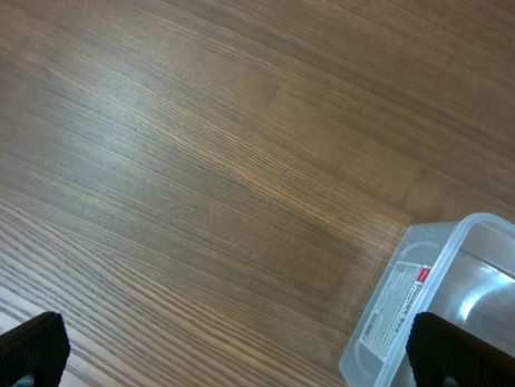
Prompt: camera to the white printed label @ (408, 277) distance pls
Response: 306mm

Prompt: Should you shift left or right to be lined up with the white printed label?
Response: Right

